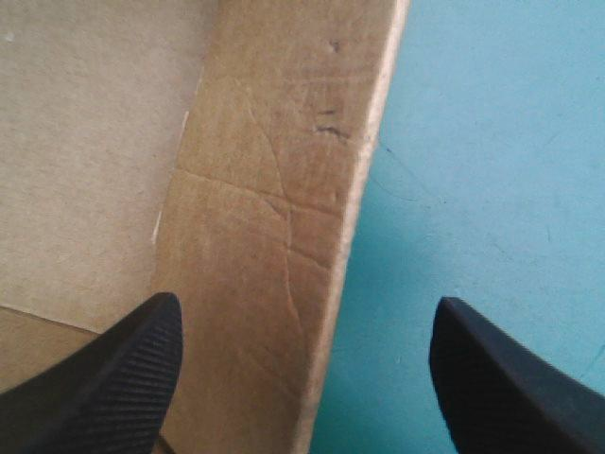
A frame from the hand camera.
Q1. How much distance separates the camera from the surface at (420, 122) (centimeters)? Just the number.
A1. 21.6

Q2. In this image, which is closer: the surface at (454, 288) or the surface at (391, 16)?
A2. surface at (391, 16)

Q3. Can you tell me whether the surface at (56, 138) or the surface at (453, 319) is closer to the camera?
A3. surface at (453, 319)

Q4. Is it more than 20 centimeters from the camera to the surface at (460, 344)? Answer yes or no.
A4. no

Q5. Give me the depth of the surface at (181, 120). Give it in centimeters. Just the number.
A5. 22.7

